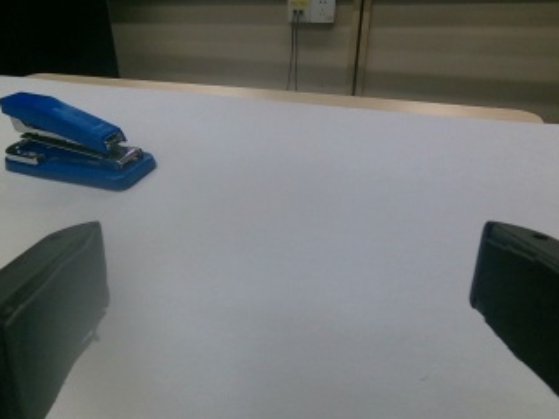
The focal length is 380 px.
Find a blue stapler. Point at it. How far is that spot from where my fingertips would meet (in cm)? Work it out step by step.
Where the fingertips would meet: at (282, 231), depth ≈ 11.2 cm
Blue stapler: at (72, 149), depth ≈ 30.4 cm
Ahead = object depth - fingertip depth = 30.4 - 11.2 = 19.2 cm
Right of the fingertips ≈ -15.4 cm
Down from the fingertips ≈ -5.4 cm
Distance = √(ahead² + right² + down²) = √(19.2² + (-15.4)² + (-5.4)²) = 25.2 cm
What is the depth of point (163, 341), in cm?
17.6
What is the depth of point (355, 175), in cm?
29.2
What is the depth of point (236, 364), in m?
0.165
